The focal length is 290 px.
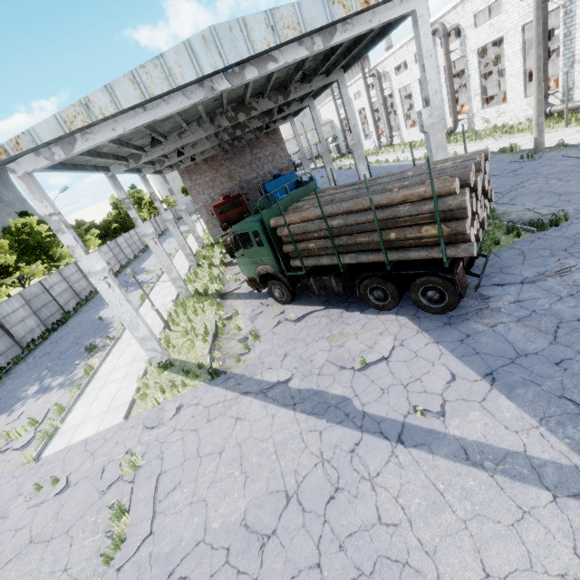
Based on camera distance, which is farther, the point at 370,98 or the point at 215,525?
the point at 370,98

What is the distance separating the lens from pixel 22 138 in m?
7.90

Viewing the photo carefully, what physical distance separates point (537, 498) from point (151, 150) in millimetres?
18149

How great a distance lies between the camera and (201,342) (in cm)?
1205

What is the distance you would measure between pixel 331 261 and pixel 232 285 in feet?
29.5

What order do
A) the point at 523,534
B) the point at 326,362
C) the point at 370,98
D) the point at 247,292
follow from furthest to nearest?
the point at 370,98, the point at 247,292, the point at 326,362, the point at 523,534

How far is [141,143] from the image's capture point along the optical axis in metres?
13.9

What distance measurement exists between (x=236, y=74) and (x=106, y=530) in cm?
1197

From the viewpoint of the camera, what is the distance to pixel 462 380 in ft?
20.0

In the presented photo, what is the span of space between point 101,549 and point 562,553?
25.4 feet

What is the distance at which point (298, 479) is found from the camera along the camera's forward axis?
219 inches

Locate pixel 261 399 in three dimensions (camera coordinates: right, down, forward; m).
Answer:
(-0.77, 2.95, 7.84)

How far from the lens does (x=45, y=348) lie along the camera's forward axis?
65.6 ft

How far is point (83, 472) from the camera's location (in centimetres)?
795

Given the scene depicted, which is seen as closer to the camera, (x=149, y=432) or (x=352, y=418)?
(x=352, y=418)

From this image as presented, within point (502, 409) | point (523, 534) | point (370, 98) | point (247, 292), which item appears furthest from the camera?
point (370, 98)

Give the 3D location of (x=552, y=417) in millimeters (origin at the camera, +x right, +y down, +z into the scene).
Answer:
(4407, 2139, 4871)

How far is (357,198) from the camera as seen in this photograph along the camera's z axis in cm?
795

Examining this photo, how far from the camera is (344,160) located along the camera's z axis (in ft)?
175

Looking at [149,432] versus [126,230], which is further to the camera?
[126,230]

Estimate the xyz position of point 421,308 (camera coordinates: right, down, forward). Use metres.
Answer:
(3.78, 0.53, 8.31)

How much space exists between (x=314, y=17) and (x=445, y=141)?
5.97 metres

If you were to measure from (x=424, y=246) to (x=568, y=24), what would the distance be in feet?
86.6
